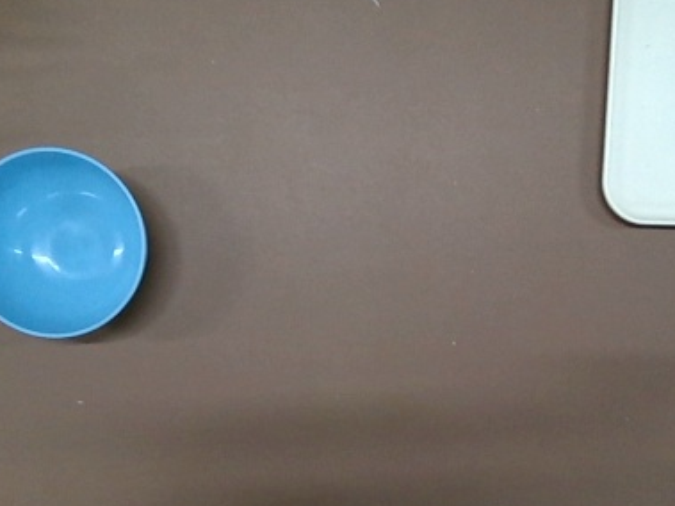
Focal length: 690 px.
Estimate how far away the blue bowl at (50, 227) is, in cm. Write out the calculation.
Actual size ≈ 13.6 cm
Opposite edges: (52, 148), (52, 337)
Size in the image = 337 - 148 = 189 px
Depth = focal length * actual size / size in the image = 690 * 13.6 / 189 = 49.7 cm
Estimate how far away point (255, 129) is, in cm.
53.2
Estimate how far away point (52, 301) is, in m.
0.53
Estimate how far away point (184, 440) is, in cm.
55.5
